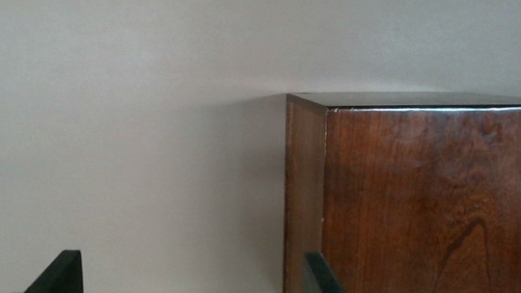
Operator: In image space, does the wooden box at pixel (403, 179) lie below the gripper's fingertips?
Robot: No.
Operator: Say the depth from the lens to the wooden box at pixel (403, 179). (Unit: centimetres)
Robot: Around 36.8 cm.
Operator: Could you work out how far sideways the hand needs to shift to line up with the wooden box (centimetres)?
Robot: Right: 19.7 cm.
